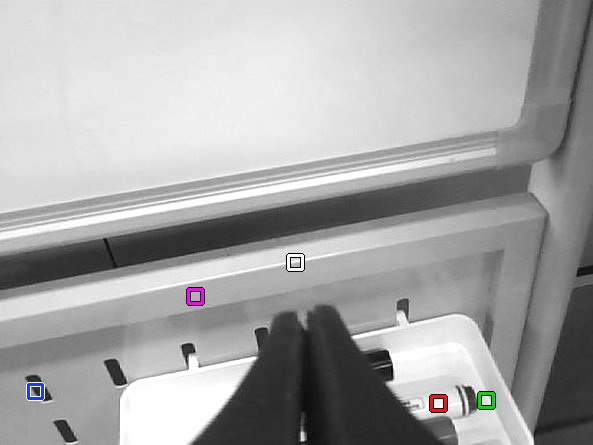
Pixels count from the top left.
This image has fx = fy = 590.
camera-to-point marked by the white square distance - 29.0 centimetres.
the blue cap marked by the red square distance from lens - 31.9 centimetres.
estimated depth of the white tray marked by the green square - 31.8 centimetres.
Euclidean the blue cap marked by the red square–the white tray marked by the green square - 2.5 centimetres.
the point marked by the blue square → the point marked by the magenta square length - 11.0 centimetres.
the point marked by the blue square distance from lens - 32.7 centimetres.
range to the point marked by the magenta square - 29.3 centimetres.
